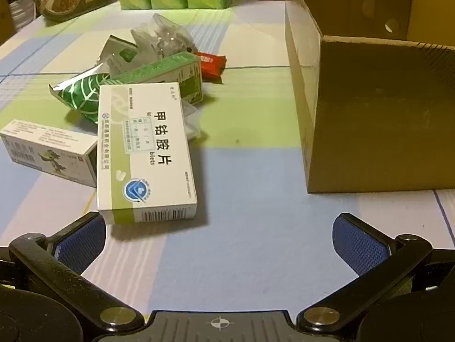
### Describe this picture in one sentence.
A two-fingered gripper reaches over a table with a checked cloth, where boxes with Chinese writing and some crumpled packaging lie to the left of an open cardboard box.

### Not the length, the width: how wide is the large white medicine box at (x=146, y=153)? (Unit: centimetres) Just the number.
6.9

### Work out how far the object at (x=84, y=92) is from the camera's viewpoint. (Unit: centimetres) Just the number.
37.0

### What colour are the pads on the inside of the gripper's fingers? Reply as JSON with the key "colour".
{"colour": "blue"}

